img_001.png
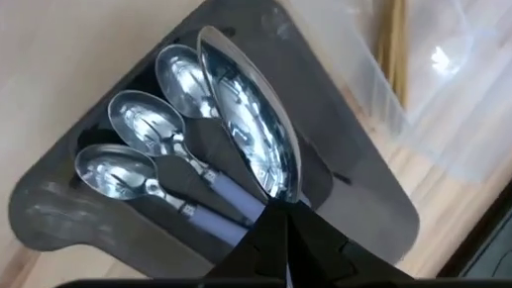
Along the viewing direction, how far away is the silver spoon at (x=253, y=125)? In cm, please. 8.8
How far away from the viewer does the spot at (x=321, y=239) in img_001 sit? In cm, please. 7.5
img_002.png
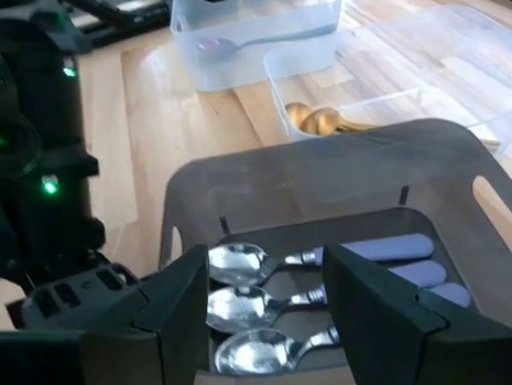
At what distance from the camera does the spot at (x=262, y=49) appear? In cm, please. 42.9
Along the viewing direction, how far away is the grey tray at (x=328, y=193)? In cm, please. 27.2
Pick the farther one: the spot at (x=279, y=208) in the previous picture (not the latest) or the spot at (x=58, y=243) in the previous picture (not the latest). spot at (x=58, y=243) in the previous picture (not the latest)
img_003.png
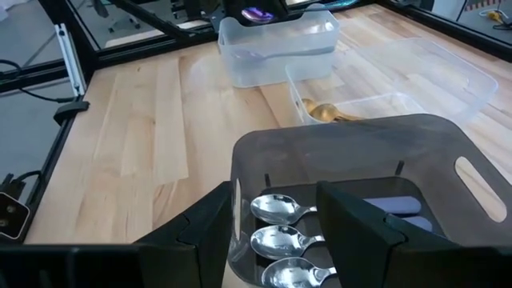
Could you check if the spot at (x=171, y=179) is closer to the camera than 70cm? Yes.
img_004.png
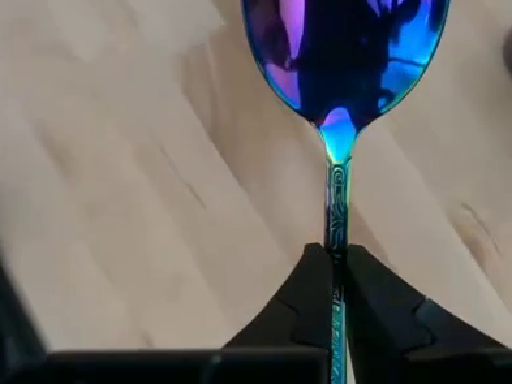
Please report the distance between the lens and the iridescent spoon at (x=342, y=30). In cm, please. 9.4
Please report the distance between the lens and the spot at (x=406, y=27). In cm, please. 9.3
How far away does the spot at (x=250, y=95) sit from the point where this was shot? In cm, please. 26.0
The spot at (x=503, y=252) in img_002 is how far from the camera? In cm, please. 25.0
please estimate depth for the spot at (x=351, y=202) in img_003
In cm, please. 8.3
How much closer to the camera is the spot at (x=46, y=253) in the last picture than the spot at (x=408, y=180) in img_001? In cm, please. 4.8
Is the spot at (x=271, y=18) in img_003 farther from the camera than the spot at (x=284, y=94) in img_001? Yes.
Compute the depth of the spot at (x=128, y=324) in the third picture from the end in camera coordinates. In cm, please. 5.8
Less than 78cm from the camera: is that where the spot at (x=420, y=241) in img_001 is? Yes.
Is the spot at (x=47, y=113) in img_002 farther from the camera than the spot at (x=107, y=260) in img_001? No.
